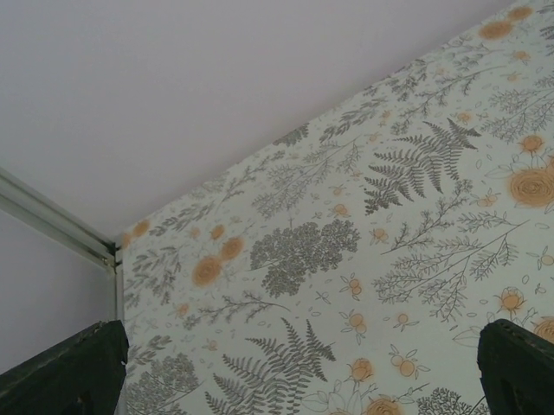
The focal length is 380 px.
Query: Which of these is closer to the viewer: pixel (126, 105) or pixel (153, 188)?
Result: I'd say pixel (126, 105).
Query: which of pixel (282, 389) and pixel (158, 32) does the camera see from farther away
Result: I think pixel (158, 32).
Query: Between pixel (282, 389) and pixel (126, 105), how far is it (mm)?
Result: Somewhere around 363 millimeters.
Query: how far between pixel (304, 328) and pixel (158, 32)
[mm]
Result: That's roughly 348 millimeters.
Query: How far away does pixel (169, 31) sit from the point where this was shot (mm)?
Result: Depth: 413 millimeters.
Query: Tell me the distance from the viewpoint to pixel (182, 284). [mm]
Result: Looks like 466 millimeters.
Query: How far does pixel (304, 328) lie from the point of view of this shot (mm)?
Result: I'd say 366 millimeters.
